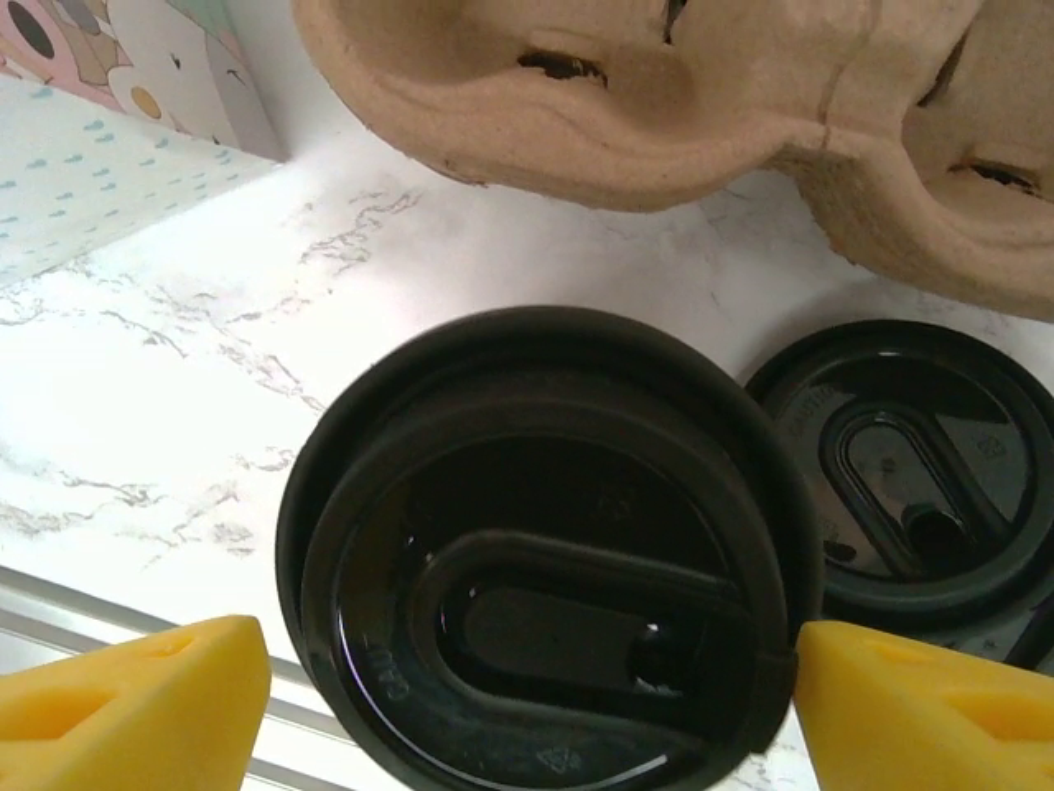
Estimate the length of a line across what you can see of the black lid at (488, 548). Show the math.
True size ~ 8.5 cm
Endpoints: (277, 548), (817, 548)
Size in the image = 817 - 277 = 540 px
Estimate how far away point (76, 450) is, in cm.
22.7
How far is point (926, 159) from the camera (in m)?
0.153
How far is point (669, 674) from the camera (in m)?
0.094
